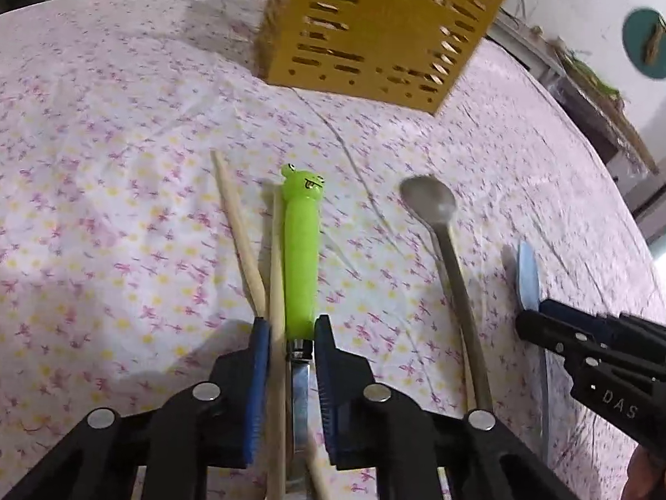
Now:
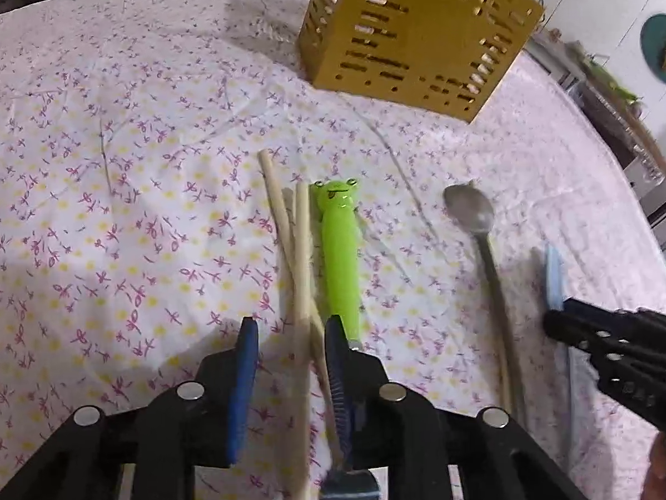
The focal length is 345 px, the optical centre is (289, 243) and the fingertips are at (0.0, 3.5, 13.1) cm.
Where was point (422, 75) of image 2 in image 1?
[379, 67]
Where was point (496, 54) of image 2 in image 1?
[457, 42]
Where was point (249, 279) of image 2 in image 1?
[184, 273]
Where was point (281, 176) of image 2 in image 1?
[229, 173]
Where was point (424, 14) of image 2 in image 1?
[378, 4]
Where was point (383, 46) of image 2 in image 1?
[336, 39]
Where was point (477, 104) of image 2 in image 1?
[441, 95]
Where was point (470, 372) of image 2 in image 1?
[427, 371]
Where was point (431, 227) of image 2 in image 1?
[384, 219]
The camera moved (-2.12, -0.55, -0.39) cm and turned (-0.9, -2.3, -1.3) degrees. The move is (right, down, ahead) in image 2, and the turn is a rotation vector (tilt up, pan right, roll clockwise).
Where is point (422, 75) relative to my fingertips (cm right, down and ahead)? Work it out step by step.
In image 1: (379, 67)
Lens distortion: too large to triangulate
Depth ≈ 21.8 cm
Right of the camera ≈ 9.7 cm
Down from the camera ≈ -12.3 cm
From the fingertips = (right, down, depth) - fingertips = (9.7, -12.3, 21.8) - (0.0, 3.5, 13.1) = (9.7, -15.8, 8.7) cm
Between the fingers? no
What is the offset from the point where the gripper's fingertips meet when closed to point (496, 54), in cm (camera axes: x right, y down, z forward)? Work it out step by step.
In image 1: (457, 42)
Lens distortion: too large to triangulate
Depth ≈ 19.7 cm
Right of the camera ≈ 15.7 cm
Down from the camera ≈ -14.4 cm
From the fingertips = (right, down, depth) - fingertips = (15.7, -14.4, 19.7) - (0.0, 3.5, 13.1) = (15.7, -17.9, 6.6) cm
Between the fingers? no
